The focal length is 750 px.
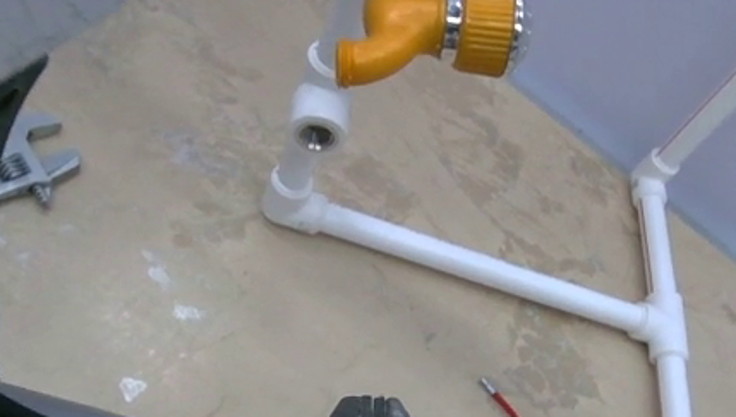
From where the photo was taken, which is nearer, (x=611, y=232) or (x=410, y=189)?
(x=410, y=189)

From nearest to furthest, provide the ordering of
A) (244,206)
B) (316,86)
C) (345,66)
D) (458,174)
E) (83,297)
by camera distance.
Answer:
(345,66) → (316,86) → (83,297) → (244,206) → (458,174)

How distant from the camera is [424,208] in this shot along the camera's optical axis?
2.225 feet

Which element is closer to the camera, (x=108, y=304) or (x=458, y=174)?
(x=108, y=304)

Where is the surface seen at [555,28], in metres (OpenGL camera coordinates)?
(0.195, 0.186, -0.796)

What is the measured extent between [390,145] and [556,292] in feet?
0.677

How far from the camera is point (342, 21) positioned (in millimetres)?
444

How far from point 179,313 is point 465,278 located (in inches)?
9.67

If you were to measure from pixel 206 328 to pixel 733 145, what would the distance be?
1.800 feet

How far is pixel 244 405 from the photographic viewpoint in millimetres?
514

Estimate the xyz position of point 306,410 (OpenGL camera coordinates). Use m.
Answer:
(-0.044, -0.146, -0.526)

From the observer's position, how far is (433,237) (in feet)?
2.044

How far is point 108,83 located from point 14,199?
0.462 ft

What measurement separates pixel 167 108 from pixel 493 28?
39.5cm

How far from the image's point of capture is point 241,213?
60.8cm

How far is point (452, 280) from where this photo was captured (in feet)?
2.098

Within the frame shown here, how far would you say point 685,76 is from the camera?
0.739 metres

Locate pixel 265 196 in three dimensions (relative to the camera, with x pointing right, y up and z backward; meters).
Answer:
(-0.081, 0.008, -0.594)

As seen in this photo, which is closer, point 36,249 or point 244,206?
point 36,249

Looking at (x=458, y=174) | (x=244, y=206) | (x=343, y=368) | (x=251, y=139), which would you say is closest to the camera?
(x=343, y=368)

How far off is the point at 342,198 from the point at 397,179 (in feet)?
0.206

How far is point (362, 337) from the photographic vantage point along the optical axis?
57.7cm

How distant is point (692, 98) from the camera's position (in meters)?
0.745
